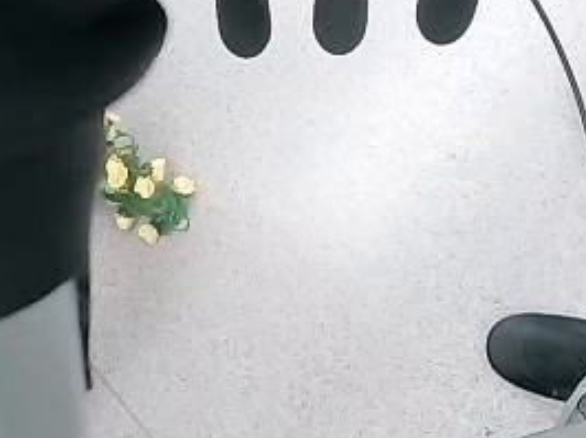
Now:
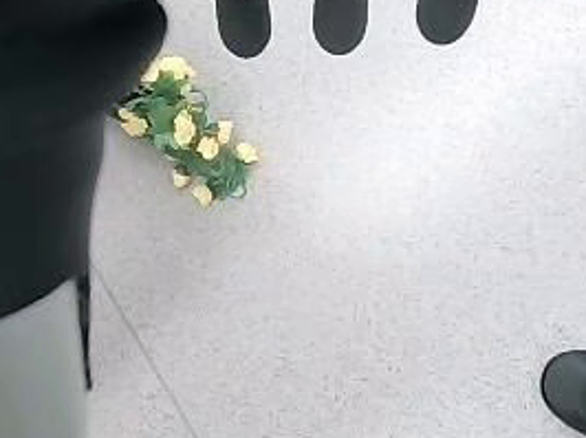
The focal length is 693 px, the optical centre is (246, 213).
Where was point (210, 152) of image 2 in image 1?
[147, 192]
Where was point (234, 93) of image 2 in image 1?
[164, 131]
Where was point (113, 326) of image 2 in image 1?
hidden
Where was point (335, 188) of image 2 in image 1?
[270, 204]
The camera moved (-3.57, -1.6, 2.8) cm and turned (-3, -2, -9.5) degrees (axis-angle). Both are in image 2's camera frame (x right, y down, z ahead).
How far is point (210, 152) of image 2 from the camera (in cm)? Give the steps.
Same point in image 1: (147, 192)
Lens distortion: small
Corrected for the turn = (147, 192) rotated by (3, 2, 9.5) degrees = (179, 142)
Parallax in x = 179 − 210 = -31 px
Pixels from centre = 179 − 246 = -67 px
Depth = (focal length × move right − pixels from centre × move ahead) / parallax = (693 × (-3.57) − (-67) × 2.8) / (-31) = (-2474.01 − (-187.6)) / (-31) = -2286.41 / (-31) = 73.8 cm
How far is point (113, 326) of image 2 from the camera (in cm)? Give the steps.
Same point in image 1: hidden, so can't triangulate
Depth by eye ≈ 78.0 cm
